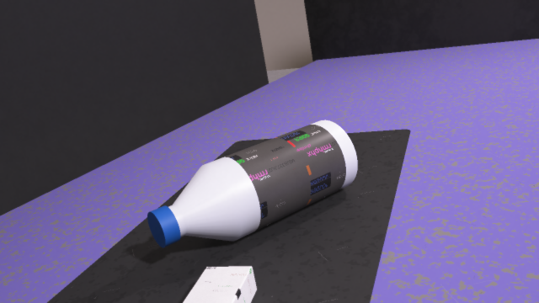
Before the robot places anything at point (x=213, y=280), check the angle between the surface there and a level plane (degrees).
0
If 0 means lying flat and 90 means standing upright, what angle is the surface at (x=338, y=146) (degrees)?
60
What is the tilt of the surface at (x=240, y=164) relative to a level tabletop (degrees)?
26
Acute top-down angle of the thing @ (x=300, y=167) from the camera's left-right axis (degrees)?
37
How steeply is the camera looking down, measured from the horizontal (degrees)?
17
